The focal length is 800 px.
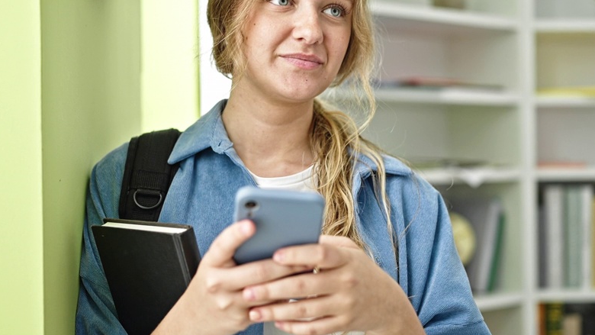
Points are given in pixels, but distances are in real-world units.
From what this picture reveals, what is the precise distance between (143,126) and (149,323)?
59 cm

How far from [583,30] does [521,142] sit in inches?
17.4

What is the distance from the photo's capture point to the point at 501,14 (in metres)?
2.76

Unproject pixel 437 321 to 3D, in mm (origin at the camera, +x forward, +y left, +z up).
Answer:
(1076, -188, -207)

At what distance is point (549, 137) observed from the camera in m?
3.00

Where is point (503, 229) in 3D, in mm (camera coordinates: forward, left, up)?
(2743, -710, -212)

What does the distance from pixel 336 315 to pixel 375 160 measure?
38cm

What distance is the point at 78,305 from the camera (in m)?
1.05

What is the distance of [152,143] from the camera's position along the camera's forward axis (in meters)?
1.12

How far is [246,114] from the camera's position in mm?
1140

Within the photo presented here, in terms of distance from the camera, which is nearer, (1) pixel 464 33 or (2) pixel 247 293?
(2) pixel 247 293

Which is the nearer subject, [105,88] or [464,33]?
[105,88]

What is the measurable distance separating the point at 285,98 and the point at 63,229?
0.32m

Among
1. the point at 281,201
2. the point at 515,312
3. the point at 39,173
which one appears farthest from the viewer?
the point at 515,312

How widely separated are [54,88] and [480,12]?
2215mm

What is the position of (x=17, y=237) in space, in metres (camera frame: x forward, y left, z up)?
(0.86, 0.30, -0.07)

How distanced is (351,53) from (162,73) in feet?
1.74

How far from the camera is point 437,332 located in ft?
3.46

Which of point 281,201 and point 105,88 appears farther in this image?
point 105,88

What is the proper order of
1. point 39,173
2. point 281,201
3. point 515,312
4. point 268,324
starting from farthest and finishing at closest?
point 515,312
point 268,324
point 39,173
point 281,201

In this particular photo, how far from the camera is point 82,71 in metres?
1.08

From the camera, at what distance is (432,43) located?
2934mm

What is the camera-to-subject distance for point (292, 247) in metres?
0.74
